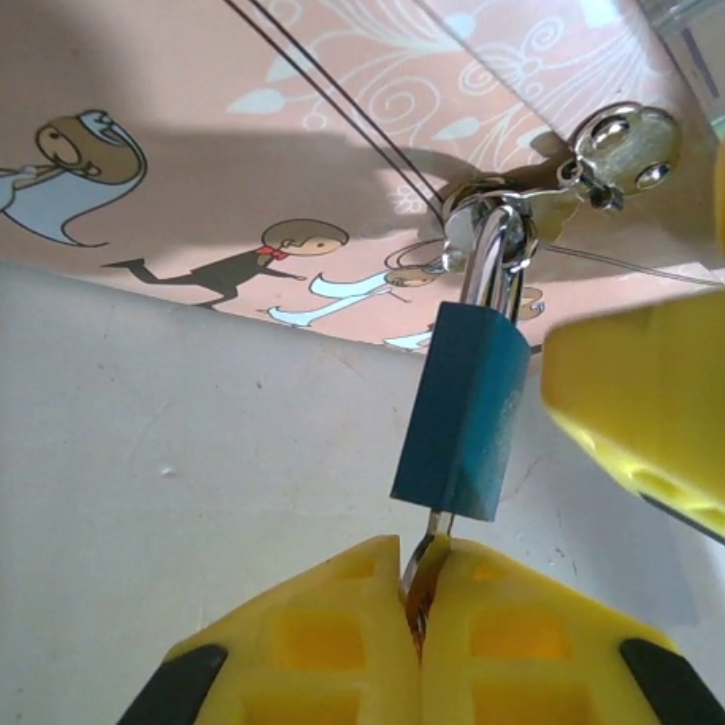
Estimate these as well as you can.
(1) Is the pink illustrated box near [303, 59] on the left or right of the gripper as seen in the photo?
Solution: Left.
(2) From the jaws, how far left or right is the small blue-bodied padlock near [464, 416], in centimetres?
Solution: 0.5 cm to the right.
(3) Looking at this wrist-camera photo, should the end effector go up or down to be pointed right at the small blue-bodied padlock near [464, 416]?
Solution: Up.
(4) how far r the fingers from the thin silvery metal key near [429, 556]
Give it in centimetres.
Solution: About 1.2 cm.
